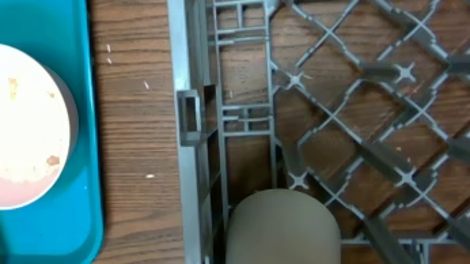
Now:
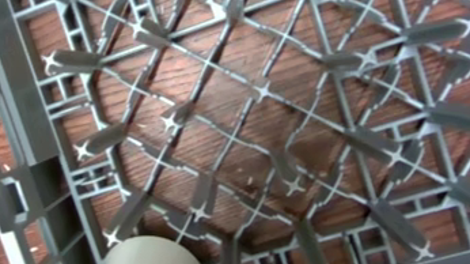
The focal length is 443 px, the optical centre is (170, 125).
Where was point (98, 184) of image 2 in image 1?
[248, 125]
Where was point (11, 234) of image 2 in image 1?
[191, 150]
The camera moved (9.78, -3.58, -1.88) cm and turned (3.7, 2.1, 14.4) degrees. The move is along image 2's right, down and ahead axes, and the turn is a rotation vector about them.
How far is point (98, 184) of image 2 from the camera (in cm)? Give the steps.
Same point in image 1: (248, 125)
Lens distortion: small
With the camera's turn undone = (248, 125) rotated by (-3.7, -2.1, -14.4) degrees = (233, 136)
Parallax in x = 233 - 98 = 135 px
Pixels from centre = 233 - 170 = 63 px
Depth = (focal length × move right - pixels from centre × move ahead) / parallax = (443 × 9.78 - 63 × (-1.88)) / 135 = (4332.54 - (-118.44)) / 135 = 4450.98 / 135 = 33.0 cm
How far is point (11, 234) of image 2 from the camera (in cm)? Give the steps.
Same point in image 1: (191, 150)
Lens distortion: small
With the camera's turn undone = (191, 150) rotated by (-3.7, -2.1, -14.4) degrees = (184, 174)
Parallax in x = 184 - 11 = 173 px
Pixels from centre = 184 - 170 = 14 px
Depth = (focal length × move right - pixels from centre × move ahead) / parallax = (443 × 9.78 - 14 × (-1.88)) / 173 = (4332.54 - (-26.32)) / 173 = 4358.86 / 173 = 25.2 cm
